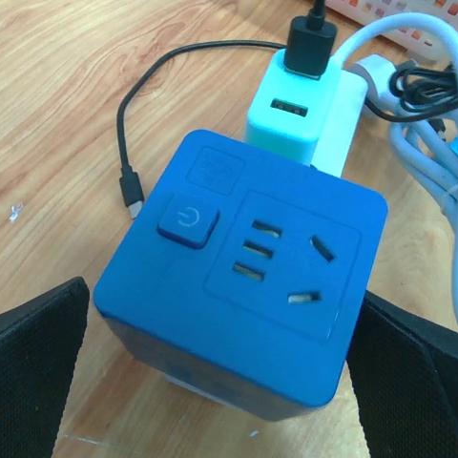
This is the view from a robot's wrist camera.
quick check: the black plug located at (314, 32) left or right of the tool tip right
